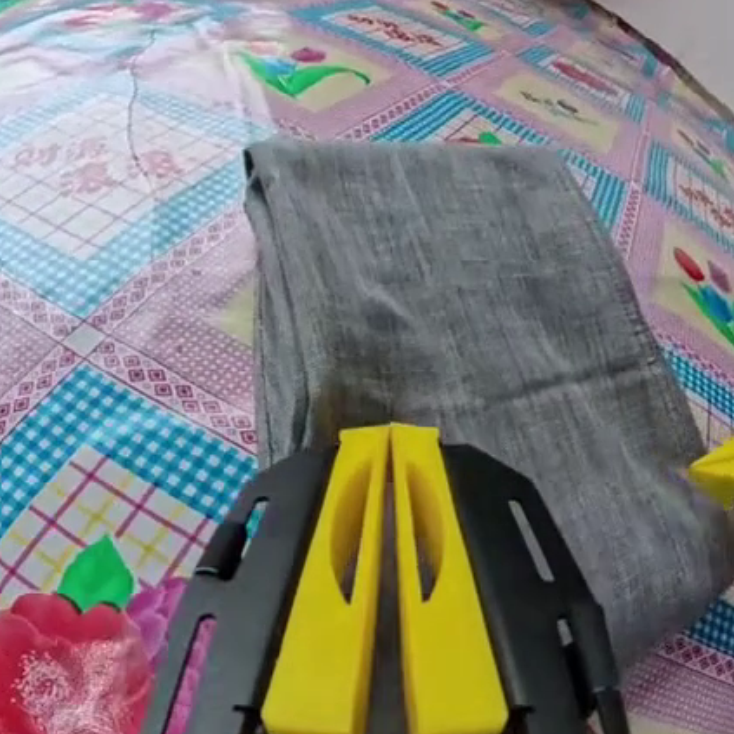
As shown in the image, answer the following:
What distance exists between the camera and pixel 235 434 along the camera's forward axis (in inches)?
8.73

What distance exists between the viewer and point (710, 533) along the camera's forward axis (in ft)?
0.676

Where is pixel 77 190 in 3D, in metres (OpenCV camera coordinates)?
(-0.198, -0.127, 0.297)

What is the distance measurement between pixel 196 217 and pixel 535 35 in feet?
2.654

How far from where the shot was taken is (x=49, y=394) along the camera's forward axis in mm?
213

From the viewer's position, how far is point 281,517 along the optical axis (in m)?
0.093

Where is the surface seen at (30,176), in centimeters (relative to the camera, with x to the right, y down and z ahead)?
(-24.2, -14.6, 29.8)

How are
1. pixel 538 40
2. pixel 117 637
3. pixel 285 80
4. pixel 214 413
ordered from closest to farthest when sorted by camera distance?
pixel 117 637 < pixel 214 413 < pixel 285 80 < pixel 538 40

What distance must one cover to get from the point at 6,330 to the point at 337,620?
254 millimetres

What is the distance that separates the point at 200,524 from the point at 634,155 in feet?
2.098

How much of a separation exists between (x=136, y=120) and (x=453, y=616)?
42.4cm

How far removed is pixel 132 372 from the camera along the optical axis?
22.9 cm

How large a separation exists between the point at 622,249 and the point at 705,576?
301 millimetres

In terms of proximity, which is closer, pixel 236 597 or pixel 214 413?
pixel 236 597

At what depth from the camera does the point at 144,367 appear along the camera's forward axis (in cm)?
23.2

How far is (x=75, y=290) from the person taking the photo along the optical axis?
9.87 inches

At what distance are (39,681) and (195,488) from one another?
10.7 cm

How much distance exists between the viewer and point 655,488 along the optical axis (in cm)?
22.0

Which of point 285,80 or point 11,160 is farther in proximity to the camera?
point 285,80

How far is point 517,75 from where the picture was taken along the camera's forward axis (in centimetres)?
59.4

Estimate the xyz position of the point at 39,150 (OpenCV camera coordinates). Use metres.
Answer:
(-0.252, -0.175, 0.316)

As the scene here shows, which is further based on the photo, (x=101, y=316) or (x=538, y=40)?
(x=538, y=40)

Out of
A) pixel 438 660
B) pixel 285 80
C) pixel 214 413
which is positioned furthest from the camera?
pixel 285 80
